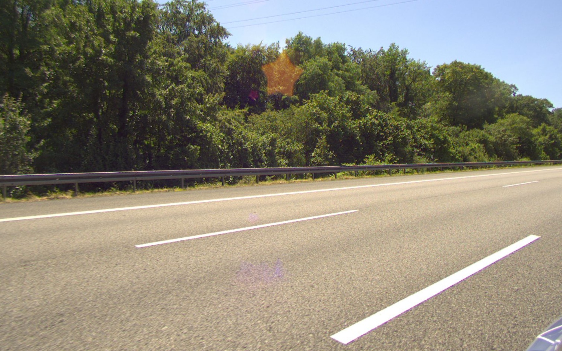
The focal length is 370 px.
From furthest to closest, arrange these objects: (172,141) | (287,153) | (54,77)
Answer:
(287,153) → (172,141) → (54,77)

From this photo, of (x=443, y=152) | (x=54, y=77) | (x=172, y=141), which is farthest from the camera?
(x=443, y=152)

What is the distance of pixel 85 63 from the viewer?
1466 cm

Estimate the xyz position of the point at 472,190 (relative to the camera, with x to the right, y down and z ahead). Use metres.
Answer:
(7.36, 0.52, 15.05)

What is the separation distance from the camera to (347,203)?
10785mm

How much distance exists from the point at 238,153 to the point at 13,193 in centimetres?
1078

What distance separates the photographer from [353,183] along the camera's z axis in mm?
17094

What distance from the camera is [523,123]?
6117cm

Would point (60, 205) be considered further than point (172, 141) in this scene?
No

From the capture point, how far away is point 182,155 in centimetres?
1744

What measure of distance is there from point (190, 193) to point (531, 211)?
31.7ft

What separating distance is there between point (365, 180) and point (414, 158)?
15.8m

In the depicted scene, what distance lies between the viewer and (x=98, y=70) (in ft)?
51.1

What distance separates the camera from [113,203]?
9.69 m

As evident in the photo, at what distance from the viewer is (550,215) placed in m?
9.36

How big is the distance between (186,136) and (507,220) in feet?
45.2

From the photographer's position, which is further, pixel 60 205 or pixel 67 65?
pixel 67 65

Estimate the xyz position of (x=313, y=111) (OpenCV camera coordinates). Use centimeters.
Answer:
(250, -476, 2881)

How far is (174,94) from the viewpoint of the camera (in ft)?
60.9

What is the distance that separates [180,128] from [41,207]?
1016 centimetres

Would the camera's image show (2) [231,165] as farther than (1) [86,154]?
Yes

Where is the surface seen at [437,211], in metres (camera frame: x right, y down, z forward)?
(3.85, 0.83, 9.63)

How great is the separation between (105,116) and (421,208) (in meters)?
14.2
